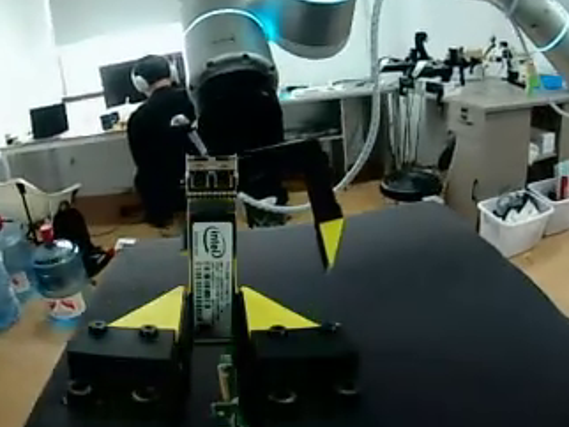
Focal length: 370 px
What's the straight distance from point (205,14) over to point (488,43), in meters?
around 3.138 m
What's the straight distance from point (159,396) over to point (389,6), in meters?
around 3.310 m
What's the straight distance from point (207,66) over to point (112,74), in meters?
around 2.630 m
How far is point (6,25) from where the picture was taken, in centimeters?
around 213.6 cm
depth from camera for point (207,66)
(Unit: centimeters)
around 30.9 cm
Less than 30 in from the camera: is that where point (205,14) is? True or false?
true
